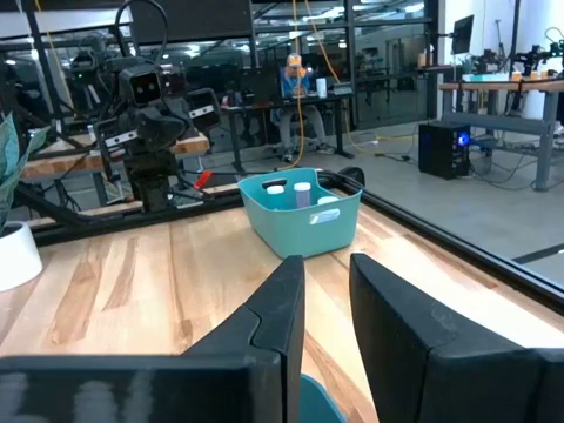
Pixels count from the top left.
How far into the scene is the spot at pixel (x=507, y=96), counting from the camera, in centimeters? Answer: 339.4 centimeters.
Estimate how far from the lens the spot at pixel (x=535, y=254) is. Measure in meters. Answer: 2.017 meters.
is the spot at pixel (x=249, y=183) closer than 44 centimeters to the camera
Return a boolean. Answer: False
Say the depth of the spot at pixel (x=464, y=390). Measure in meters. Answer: 0.050 meters.
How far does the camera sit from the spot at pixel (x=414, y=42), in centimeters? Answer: 506.5 centimeters.
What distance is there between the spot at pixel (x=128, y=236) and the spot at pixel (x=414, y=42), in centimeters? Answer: 538.7 centimeters.
